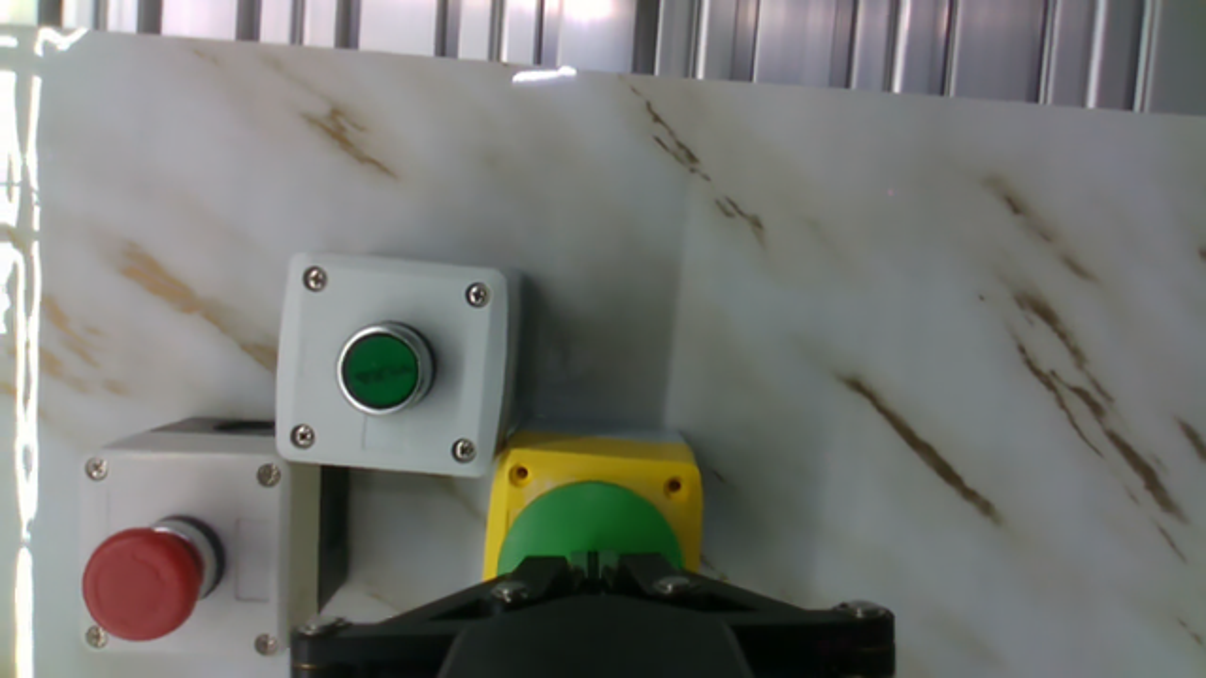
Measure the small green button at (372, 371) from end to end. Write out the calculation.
Real size ≈ 2.4 cm
Edge pixels: (342, 371), (419, 371)
Size in the image = 419 − 342 = 77 px
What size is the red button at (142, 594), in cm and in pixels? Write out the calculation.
Real size ≈ 3.3 cm
Edge pixels: (142, 530), (142, 639)
Size in the image = 639 − 530 = 109 px
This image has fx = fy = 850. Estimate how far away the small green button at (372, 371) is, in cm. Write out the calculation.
Distance = focal length × real size / size in the image = 850 × 2.4 / 77 = 26.5 cm
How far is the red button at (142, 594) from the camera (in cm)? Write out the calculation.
Distance = focal length × real size / size in the image = 850 × 3.3 / 109 = 25.7 cm
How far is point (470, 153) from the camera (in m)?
0.343
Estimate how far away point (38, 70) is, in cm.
34.0
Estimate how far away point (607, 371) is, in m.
0.349
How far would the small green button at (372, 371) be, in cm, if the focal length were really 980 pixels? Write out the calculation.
Distance = focal length × real size / size in the image = 980 × 2.4 / 77 = 30.5 cm
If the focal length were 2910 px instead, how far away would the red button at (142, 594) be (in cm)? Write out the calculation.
Distance = focal length × real size / size in the image = 2910 × 3.3 / 109 = 88.1 cm
